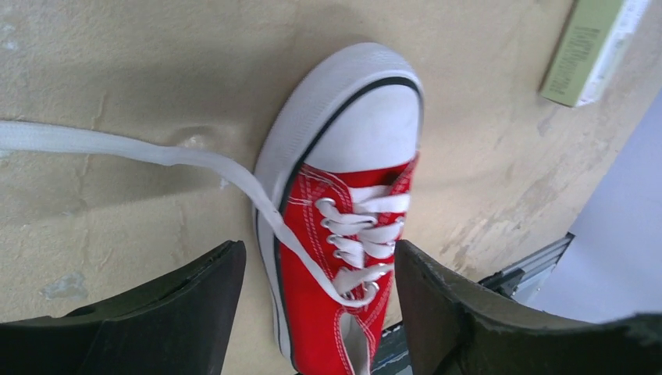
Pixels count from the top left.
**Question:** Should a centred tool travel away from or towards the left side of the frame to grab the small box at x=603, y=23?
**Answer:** away from

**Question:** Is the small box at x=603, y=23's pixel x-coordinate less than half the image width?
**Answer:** no

